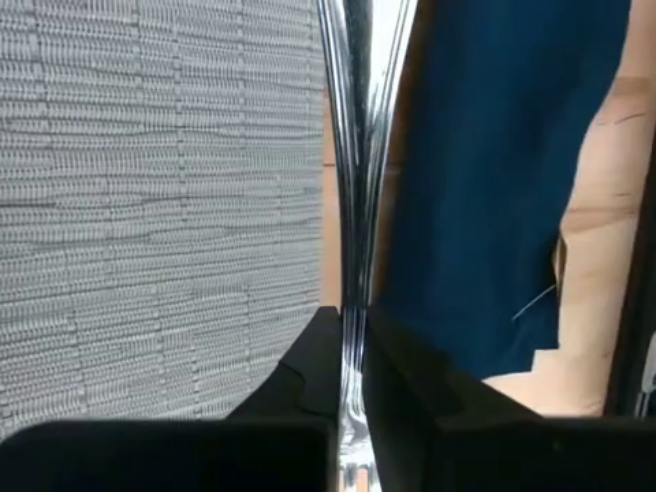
Kindly provide the distance between the point at (197, 223) and the point at (328, 299). Answer in millimeters.
Around 64mm, point to point.

Distance of the point at (511, 104) from the lens? Answer in millimeters.
I'd estimate 212mm.

I want to know how far the point at (197, 223) is from the camera. Answer in millimeters.
About 142mm from the camera.

what depth is the point at (328, 299) at
Answer in millimeters.
180mm from the camera.

